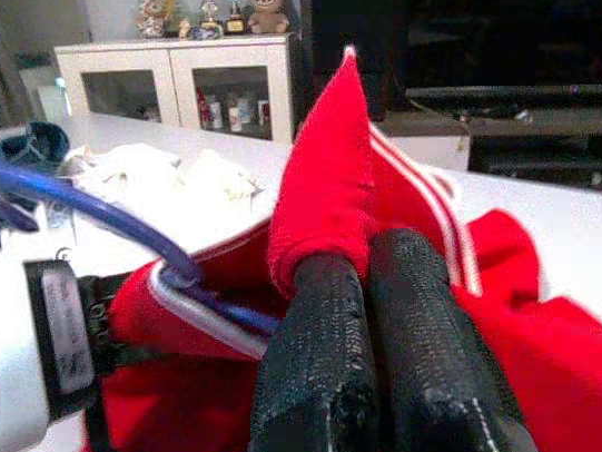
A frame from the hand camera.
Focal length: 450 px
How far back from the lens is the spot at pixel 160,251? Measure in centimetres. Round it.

Somewhere near 10 cm.

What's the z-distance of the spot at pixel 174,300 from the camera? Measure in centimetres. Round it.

It's roughly 11 cm from the lens.

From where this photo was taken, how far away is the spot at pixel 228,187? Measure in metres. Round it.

Somewhere near 0.63 m.

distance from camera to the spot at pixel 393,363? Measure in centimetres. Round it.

Close to 6 cm.

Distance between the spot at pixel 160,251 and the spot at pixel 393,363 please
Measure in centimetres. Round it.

Approximately 5 cm.

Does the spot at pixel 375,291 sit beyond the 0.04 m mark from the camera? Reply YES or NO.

YES

